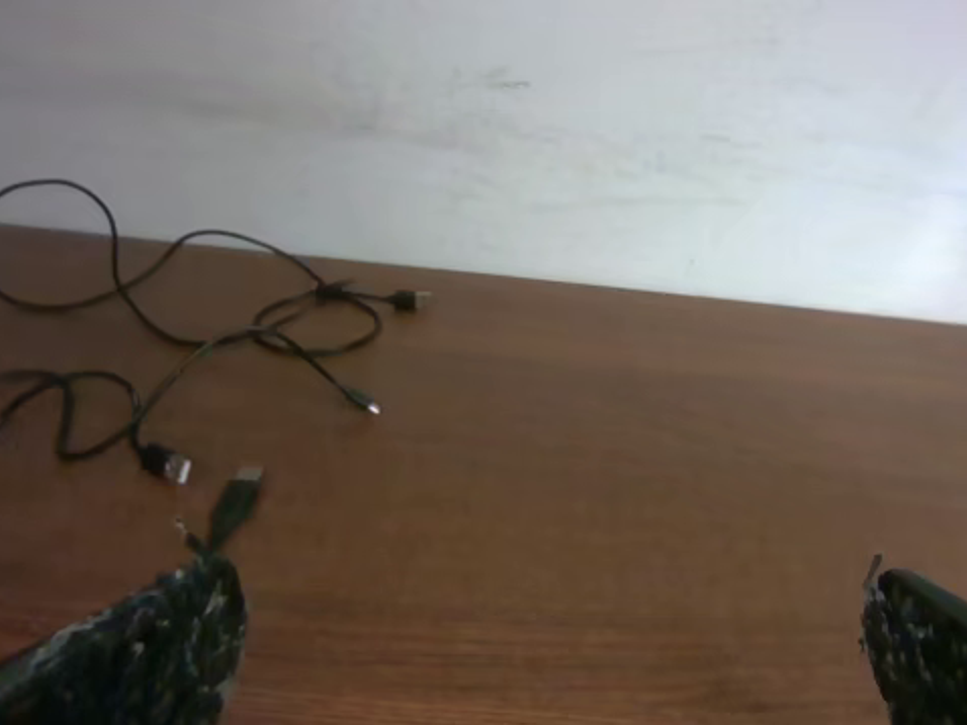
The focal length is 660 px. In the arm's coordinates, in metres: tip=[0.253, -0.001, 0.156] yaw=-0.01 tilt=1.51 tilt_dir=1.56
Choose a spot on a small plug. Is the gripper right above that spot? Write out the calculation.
Small plug: at (166, 464)
Where the gripper would land: below the image
Gap right in the image ≈ -0.198 m
Gap up in the image ≈ 0.206 m
Image right, in the arm's axes = (cos(yaw), sin(yaw)) = (cos(-0.01), sin(-0.01)) = (1.000, -0.010)
Image up, in the arm's axes = (-sin(yaw), cos(yaw)) = (0.010, 1.000)
Move = gap right × image right + gap up × image up = -0.198 × (1.000, -0.010) + 0.206 × (0.010, 1.000) = (-0.196, 0.208) m
New position = tip + move = (0.253, -0.001) + (-0.196, 0.208) = (0.057, 0.207) m
Length of the move = √((-0.196)² + 0.208²) = 0.286 m
Lined up (within 0.02 m)? 0.286 ≥ 0.02, so no
